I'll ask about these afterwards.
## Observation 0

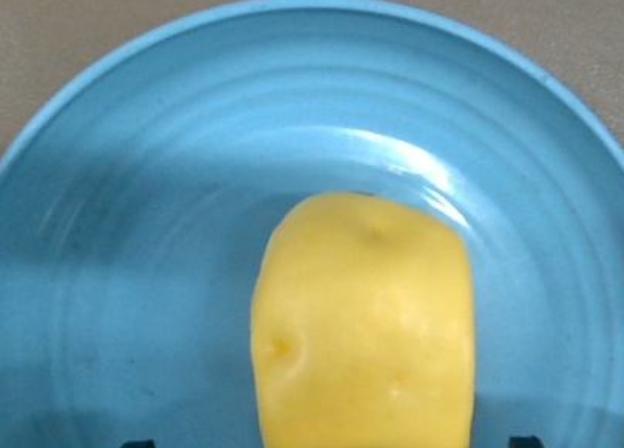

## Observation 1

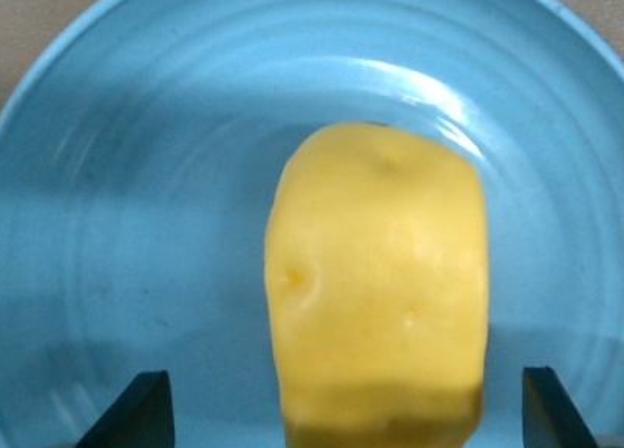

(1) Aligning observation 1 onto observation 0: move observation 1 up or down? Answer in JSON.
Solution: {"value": "down"}
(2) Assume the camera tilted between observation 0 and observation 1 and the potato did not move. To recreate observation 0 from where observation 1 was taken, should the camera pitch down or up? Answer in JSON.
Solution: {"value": "up"}
